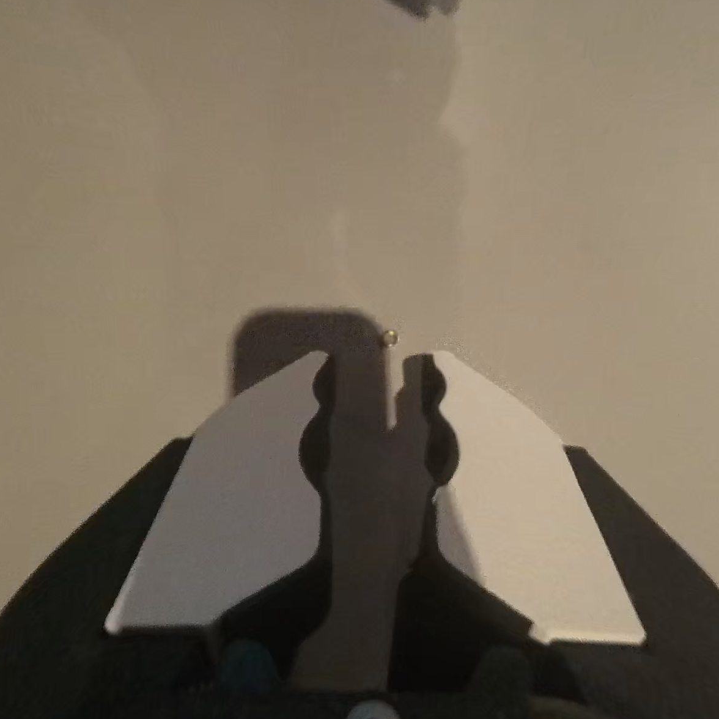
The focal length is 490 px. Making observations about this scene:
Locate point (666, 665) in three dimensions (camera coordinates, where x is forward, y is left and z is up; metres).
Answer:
(0.055, -0.037, -0.037)

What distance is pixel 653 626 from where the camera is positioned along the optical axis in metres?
0.060

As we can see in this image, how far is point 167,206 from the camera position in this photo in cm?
17.2

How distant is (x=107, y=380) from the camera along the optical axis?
0.154 m

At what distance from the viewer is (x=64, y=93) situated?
0.599 feet

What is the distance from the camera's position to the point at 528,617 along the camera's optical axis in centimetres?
6.1

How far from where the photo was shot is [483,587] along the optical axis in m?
0.065

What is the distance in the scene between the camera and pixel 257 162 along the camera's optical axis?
0.177 m

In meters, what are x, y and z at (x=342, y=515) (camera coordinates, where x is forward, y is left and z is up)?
(0.144, 0.004, -0.047)

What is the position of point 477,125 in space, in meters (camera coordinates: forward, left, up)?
(0.184, -0.044, 0.084)

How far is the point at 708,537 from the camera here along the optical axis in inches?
5.70

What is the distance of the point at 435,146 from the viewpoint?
0.181 meters
